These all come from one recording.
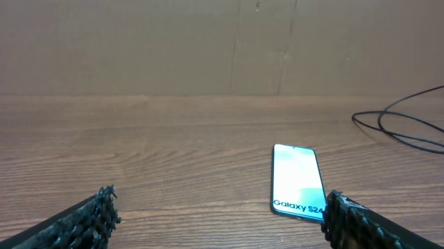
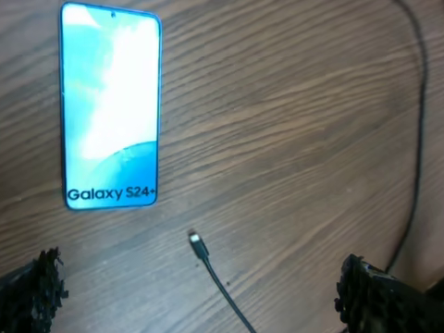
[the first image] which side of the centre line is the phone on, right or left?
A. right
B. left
A. right

